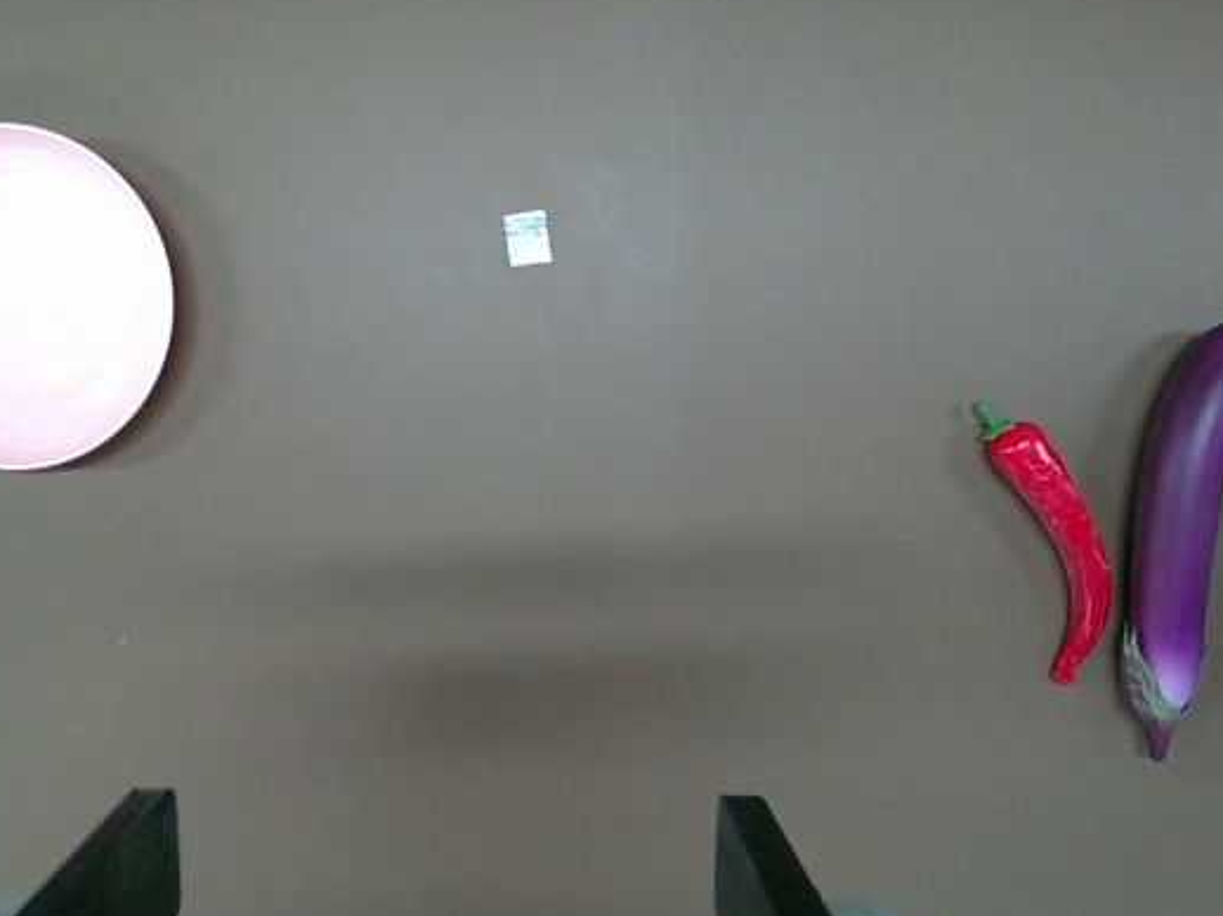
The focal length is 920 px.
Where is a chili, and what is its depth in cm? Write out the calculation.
Pixel: (1087, 563)
Edge pixels: (1022, 420), (1090, 651)
Size in the image = sqrt((1090 - 1022)^2 + (651 - 420)^2) = 241 px
Actual size ≈ 14.4 cm
Distance from the camera = focal length * actual size / size in the image = 920 * 14.4 / 241 = 55.0 cm
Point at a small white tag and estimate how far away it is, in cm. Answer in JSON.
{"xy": [530, 237], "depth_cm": 53.0}
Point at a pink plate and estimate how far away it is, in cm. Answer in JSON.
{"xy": [8, 293], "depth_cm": 54.2}
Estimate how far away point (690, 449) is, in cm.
54.0
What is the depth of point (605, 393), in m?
0.538
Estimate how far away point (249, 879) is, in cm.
58.5
